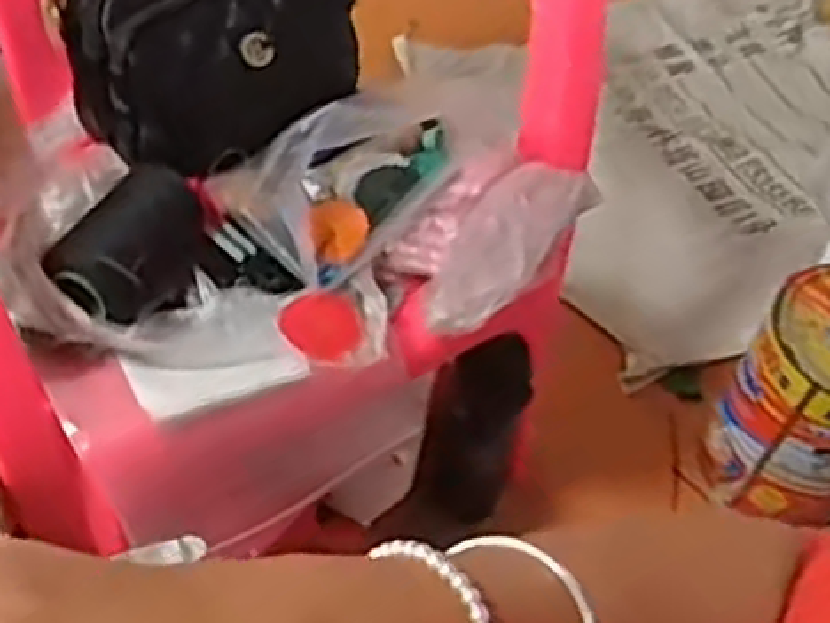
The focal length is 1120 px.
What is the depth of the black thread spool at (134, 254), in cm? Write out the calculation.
Opposite edges: (72, 301), (194, 183)
Physical size ≈ 11.3 cm
Apparent size = √((194 - 72)² + (301 - 183)²) = 170 px
Depth = focal length · physical size / apparent size = 1120 · 11.3 / 170 = 74.4 cm
